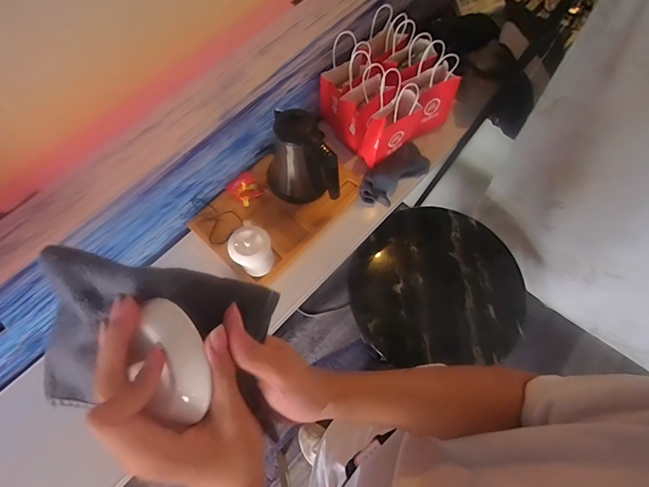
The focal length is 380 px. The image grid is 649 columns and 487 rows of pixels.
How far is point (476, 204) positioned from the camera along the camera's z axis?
1.328 metres

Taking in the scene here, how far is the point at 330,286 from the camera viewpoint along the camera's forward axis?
56.21 inches

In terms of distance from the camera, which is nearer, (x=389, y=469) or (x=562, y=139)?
(x=389, y=469)

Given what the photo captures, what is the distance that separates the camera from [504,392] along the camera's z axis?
0.361m

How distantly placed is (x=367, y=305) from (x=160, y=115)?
0.643 metres

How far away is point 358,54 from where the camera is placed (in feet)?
2.670

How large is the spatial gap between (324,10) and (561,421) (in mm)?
788

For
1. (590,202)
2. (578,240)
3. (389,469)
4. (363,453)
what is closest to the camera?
(389,469)

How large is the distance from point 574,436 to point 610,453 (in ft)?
0.103

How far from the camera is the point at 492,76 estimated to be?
1006mm

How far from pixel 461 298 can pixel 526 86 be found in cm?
55.5

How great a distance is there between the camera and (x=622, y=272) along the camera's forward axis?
93.7 cm

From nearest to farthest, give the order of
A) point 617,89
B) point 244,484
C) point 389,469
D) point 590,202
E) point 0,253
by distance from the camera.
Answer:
1. point 244,484
2. point 389,469
3. point 0,253
4. point 617,89
5. point 590,202

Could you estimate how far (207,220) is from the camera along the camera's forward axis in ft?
2.752

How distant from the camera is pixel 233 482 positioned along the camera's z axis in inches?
9.45

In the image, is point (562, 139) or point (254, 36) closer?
point (254, 36)

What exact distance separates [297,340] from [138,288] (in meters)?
1.232

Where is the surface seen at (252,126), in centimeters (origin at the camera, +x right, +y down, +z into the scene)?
(-15.5, -25.1, 80.9)

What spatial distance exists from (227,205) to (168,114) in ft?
0.862

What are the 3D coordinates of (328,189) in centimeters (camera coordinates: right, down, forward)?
(0.8, -11.3, 79.4)

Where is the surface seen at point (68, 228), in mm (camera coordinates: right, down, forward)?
(-432, -26, 634)

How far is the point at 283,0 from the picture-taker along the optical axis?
664 mm

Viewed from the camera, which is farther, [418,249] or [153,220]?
[418,249]
